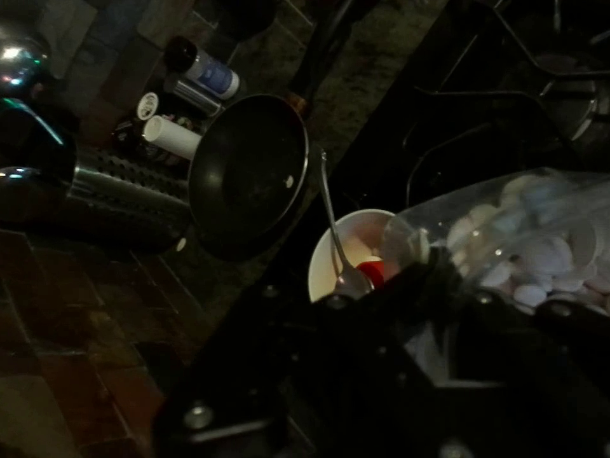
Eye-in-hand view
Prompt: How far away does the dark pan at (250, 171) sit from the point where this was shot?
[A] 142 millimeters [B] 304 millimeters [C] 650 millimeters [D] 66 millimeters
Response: C

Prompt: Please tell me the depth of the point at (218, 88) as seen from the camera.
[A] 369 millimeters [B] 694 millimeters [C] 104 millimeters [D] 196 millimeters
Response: B

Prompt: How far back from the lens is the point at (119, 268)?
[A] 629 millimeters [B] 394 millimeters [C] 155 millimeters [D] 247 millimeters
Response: A

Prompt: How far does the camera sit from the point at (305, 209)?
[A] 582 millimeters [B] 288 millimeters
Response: A

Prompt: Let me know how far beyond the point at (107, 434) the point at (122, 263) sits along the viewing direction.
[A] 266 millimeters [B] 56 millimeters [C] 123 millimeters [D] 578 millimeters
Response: A

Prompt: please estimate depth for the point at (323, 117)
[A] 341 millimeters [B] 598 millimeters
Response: B

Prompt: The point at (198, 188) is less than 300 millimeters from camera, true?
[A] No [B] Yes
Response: A

